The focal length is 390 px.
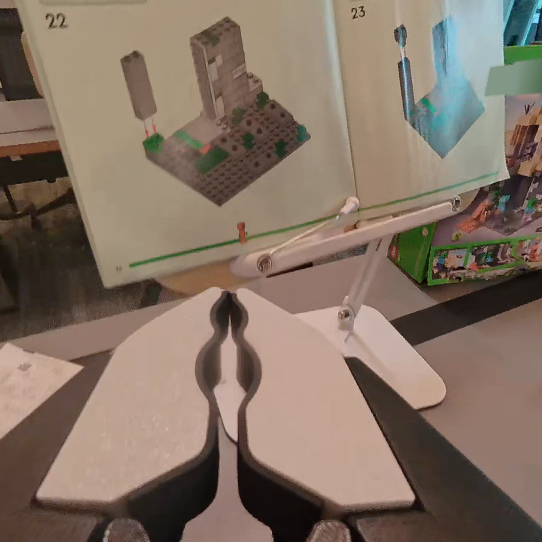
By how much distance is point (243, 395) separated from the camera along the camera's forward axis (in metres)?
0.375

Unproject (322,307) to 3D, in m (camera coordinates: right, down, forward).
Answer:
(0.063, 0.052, 0.510)

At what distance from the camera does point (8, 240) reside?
2070mm

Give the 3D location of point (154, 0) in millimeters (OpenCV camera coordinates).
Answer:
(-65, -143, 228)

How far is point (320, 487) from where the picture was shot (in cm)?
6.3

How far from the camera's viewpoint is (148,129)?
230mm

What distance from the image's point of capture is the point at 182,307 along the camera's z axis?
0.363ft

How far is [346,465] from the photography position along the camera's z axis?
6.7cm

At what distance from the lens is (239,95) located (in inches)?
9.98

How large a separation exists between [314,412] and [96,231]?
0.183 metres

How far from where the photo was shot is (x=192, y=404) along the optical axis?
0.077 metres

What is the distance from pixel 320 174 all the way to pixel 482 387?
281 mm

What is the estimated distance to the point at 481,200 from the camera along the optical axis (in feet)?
1.704

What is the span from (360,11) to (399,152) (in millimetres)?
96

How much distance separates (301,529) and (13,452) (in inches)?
2.08

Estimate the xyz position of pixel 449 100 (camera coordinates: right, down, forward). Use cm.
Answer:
(13.8, -13.0, 34.8)
